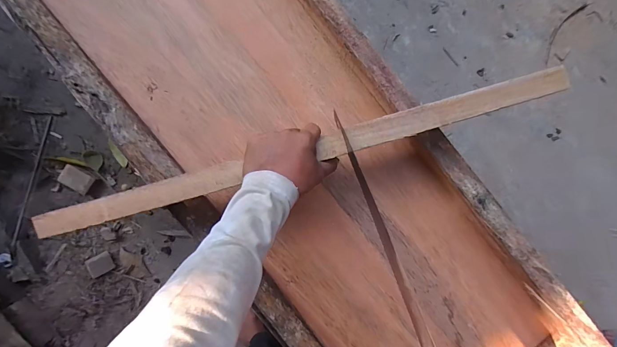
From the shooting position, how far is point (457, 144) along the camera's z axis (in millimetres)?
1068

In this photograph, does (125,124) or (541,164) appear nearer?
(125,124)

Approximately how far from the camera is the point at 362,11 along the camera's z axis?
3.289ft

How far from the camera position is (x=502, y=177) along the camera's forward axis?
1095 millimetres

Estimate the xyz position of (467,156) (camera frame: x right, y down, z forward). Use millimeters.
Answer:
(577, -61, 1082)

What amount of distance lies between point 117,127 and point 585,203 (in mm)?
1436

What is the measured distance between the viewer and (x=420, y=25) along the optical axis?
101.5cm

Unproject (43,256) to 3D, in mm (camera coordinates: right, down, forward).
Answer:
(-777, 244, 891)

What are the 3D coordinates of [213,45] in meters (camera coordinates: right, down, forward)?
(-0.163, -0.221, 0.520)

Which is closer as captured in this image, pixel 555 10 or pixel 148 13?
pixel 148 13

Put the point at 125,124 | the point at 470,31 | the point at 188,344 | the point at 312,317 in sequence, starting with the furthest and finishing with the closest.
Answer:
the point at 470,31 > the point at 312,317 > the point at 125,124 > the point at 188,344

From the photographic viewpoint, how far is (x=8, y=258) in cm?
83.3

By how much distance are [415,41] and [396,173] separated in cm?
69.5

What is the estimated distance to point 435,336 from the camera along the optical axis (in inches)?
20.85

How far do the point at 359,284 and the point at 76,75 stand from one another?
56.4 centimetres

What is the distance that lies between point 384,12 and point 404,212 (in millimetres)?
781

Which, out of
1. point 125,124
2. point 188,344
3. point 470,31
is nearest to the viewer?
point 188,344

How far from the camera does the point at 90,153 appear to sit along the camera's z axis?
3.077ft

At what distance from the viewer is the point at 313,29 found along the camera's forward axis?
525 mm

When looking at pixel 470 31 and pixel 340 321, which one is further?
pixel 470 31

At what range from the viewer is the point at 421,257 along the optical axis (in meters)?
0.537

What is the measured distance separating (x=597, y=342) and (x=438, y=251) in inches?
10.90

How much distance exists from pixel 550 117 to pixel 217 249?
1.227 metres
